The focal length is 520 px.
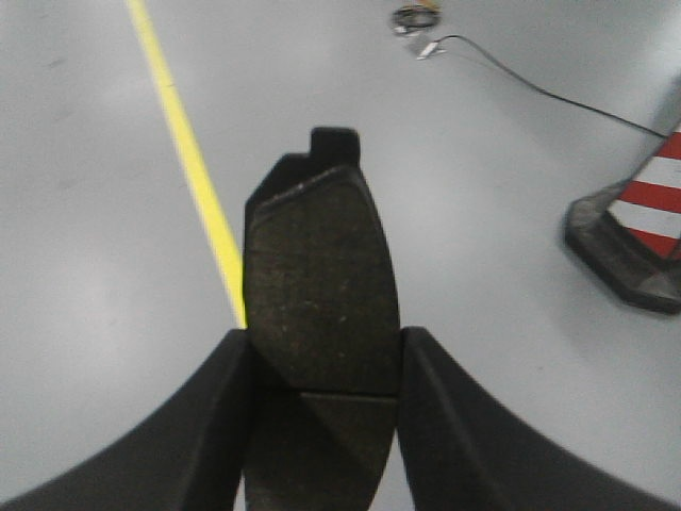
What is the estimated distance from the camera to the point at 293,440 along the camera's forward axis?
0.404 feet

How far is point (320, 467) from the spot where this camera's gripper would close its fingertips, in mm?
25

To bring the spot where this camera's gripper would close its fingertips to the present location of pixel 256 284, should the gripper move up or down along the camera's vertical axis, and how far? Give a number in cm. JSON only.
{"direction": "up", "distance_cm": 1.9}

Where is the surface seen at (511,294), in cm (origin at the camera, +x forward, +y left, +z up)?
(129.4, -45.6, -14.7)

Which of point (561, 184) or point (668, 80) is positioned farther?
point (668, 80)

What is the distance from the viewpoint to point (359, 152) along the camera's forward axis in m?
0.116

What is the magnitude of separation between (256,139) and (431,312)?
806 mm

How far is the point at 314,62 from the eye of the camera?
2001 mm

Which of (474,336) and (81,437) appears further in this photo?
(474,336)

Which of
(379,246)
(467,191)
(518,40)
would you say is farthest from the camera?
(518,40)

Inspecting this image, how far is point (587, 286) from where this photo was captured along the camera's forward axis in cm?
130.6

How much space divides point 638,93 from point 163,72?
1.696 m

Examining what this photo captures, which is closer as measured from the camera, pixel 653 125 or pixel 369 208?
pixel 369 208

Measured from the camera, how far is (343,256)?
0.113m

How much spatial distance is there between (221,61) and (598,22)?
152.1 centimetres

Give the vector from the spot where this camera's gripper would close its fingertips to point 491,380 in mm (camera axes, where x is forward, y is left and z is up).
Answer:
(1024, -359, -287)

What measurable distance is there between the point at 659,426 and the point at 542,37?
1.550 metres

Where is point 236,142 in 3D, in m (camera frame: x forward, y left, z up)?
(1.683, 0.286, 0.297)

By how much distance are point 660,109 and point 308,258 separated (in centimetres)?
203.5

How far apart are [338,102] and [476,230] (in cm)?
69.8

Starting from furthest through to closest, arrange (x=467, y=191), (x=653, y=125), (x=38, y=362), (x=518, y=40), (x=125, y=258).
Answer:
(x=518, y=40) → (x=653, y=125) → (x=467, y=191) → (x=125, y=258) → (x=38, y=362)

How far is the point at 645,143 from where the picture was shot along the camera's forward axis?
1661 millimetres

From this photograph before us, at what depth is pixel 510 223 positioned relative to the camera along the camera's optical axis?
4.756ft

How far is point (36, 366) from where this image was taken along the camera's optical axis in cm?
116.1

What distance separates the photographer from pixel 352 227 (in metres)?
0.112

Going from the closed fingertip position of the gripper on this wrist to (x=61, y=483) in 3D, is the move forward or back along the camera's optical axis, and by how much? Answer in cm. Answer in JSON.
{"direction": "back", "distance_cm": 5.9}

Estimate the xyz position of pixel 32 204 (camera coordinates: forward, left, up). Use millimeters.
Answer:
(1500, 831, 84)
